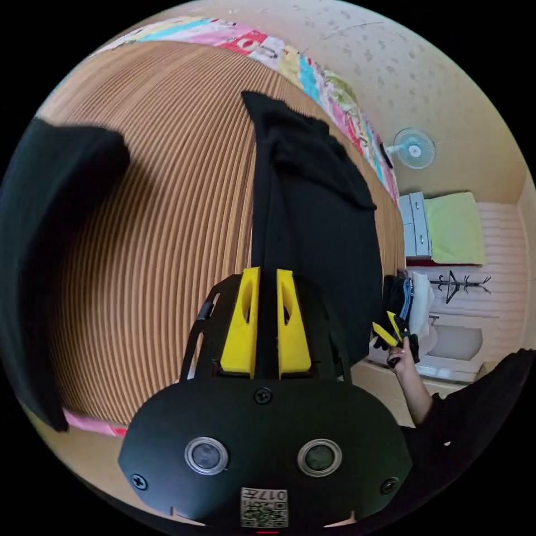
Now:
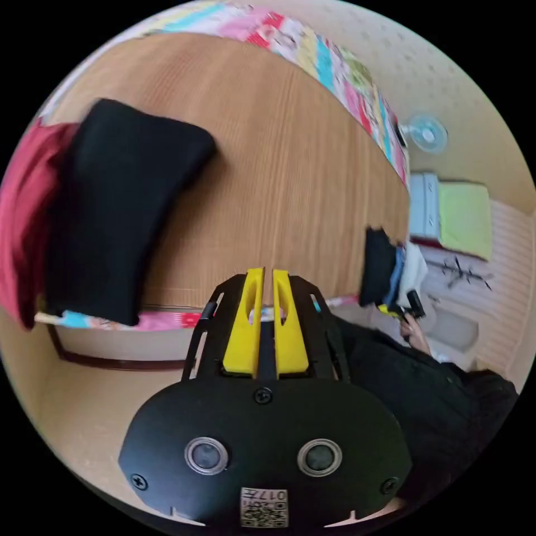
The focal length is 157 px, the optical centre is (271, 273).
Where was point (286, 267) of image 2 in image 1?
hidden
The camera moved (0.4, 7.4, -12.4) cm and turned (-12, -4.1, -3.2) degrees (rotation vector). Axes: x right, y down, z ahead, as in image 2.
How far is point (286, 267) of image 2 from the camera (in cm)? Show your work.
In image 1: hidden, so can't triangulate
Depth: about 43.3 cm
